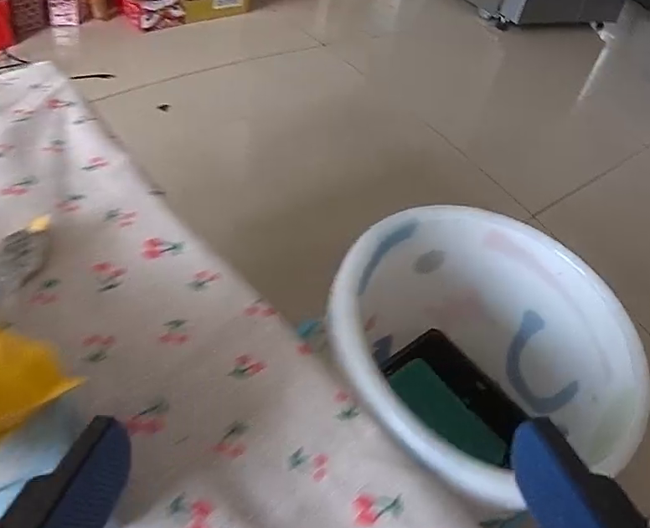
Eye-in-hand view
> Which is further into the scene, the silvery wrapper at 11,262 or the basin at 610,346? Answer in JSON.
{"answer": "basin"}
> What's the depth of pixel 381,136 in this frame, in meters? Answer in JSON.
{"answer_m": 0.880}
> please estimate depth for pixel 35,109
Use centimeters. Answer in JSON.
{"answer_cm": 28.8}
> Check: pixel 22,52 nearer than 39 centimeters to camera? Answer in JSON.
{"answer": false}
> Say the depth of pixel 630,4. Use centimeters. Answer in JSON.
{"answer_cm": 236.1}
